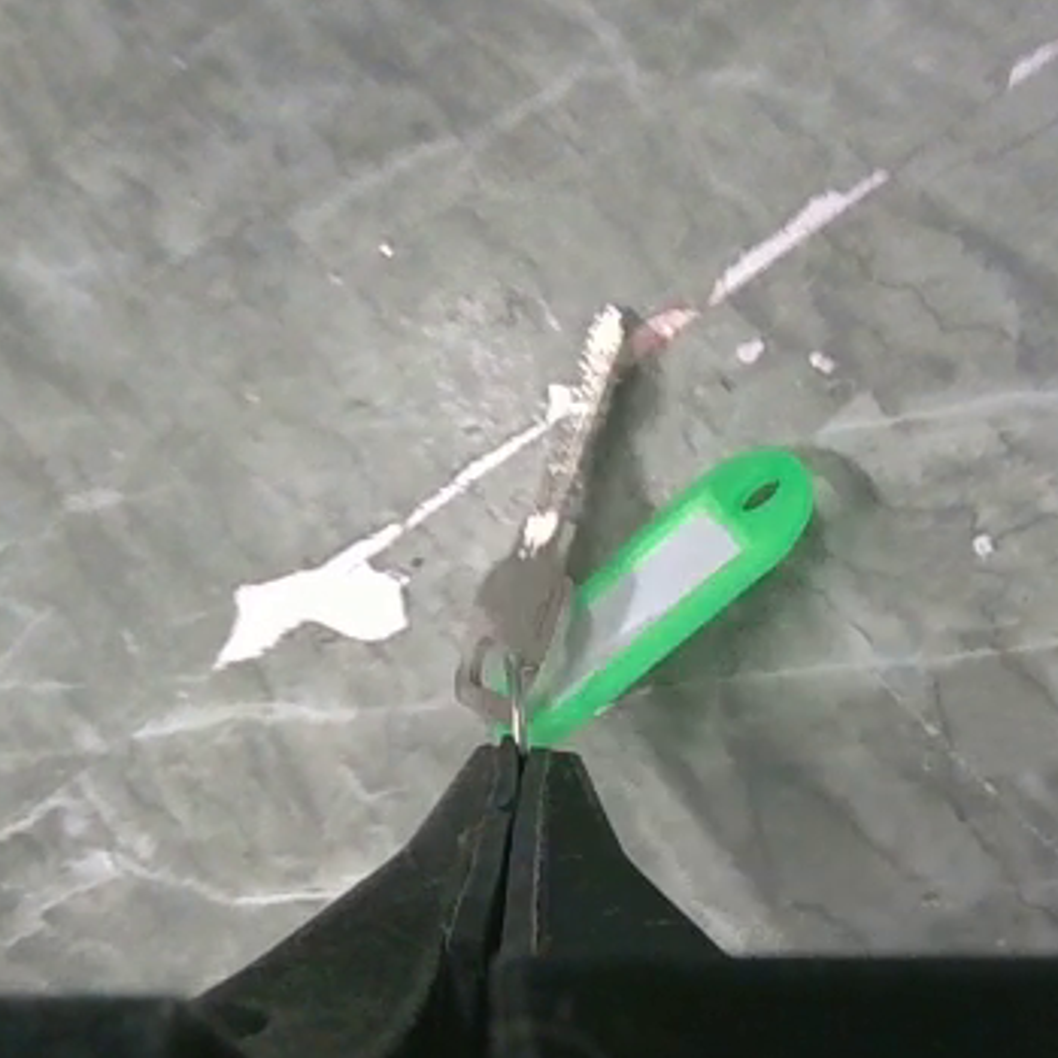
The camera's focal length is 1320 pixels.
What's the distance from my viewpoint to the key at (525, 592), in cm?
17 centimeters
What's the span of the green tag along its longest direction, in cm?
4 centimeters
